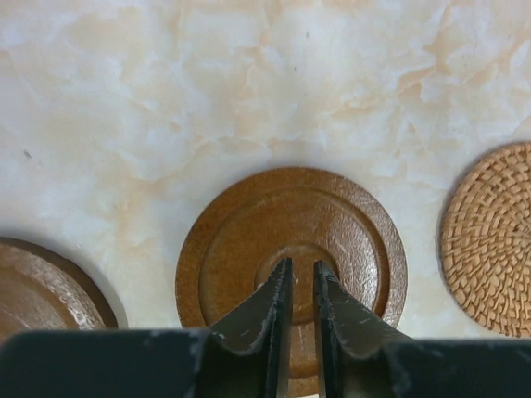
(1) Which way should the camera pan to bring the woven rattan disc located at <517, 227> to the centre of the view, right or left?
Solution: right
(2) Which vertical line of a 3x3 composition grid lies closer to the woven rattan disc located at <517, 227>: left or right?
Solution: right
